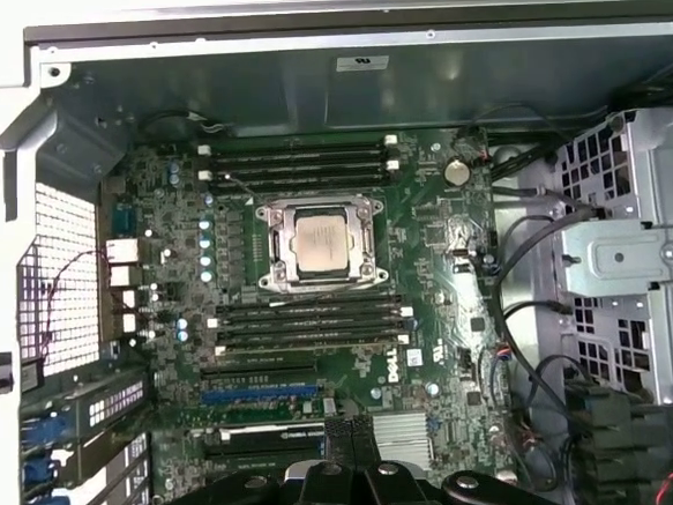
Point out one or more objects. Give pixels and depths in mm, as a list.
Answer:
- motherboard [417,358]: 365 mm
- cpu [315,245]: 361 mm

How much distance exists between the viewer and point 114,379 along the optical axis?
0.30 meters

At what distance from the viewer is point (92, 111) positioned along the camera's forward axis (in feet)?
0.88

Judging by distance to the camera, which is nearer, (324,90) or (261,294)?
(324,90)

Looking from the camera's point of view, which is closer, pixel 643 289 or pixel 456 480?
pixel 456 480

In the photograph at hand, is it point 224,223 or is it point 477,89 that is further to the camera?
point 224,223

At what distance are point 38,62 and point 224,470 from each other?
29.5 cm

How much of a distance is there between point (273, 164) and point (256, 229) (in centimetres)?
5.4

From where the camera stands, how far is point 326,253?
360 millimetres

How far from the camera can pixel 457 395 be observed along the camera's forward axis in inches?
14.35

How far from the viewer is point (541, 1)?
9.33 inches

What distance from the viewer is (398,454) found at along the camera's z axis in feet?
1.15

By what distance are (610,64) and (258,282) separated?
27.7cm

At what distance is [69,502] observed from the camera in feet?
0.78

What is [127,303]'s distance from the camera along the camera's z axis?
0.34 meters

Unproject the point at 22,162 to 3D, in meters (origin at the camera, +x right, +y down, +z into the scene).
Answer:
(-0.161, -0.046, 0.229)

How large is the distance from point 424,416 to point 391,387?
32mm

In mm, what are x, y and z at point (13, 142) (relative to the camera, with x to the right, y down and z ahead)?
(-165, -56, 227)
